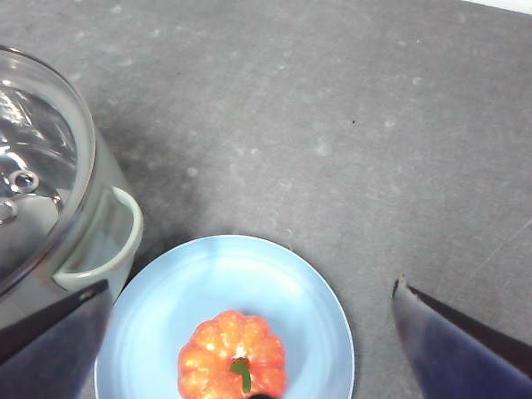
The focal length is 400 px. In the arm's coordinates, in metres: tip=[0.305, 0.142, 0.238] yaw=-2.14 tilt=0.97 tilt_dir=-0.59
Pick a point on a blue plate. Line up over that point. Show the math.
Blue plate: pixel (209, 276)
Going straight down, the gripper lands at: (243, 388)
Gap right in the picture ≈ -0.033 m
Gap up in the picture ≈ 0.104 m
Picture right, in the arm's axes = (cos(yaw), sin(yaw)) = (cos(-2.14), sin(-2.14)) = (-0.539, -0.842)
Picture up, in the arm's axes = (-sin(yaw), cos(yaw)) = (0.842, -0.539)
Move = gap right × picture right + gap up × picture up = -0.033 × (-0.539, -0.842) + 0.104 × (0.842, -0.539) = (0.105, -0.028) m
Target = tip + move = (0.305, 0.142) + (0.105, -0.028) = (0.410, 0.114) m
Length of the move = √(0.105² + (-0.028)²) = 0.109 m
Lined up to begin with (within 0.02 m)? 0.109 ≥ 0.02, so no
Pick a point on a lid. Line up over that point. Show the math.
Lid: pixel (27, 127)
Going straight down, the gripper lands at: (243, 388)
Gap right in the picture ≈ -0.188 m
Gap up in the picture ≈ 0.200 m
Picture right, in the arm's axes = (cos(yaw), sin(yaw)) = (cos(-2.14), sin(-2.14)) = (-0.539, -0.842)
Picture up, in the arm's axes = (-sin(yaw), cos(yaw)) = (0.842, -0.539)
Move = gap right × picture right + gap up × picture up = -0.188 × (-0.539, -0.842) + 0.200 × (0.842, -0.539) = (0.270, 0.050) m
Target = tip + move = (0.305, 0.142) + (0.270, 0.050) = (0.575, 0.192) m
Length of the move = √(0.270² + 0.050²) = 0.275 m
Lined up to begin with (within 0.02 m)? 0.275 ≥ 0.02, so no
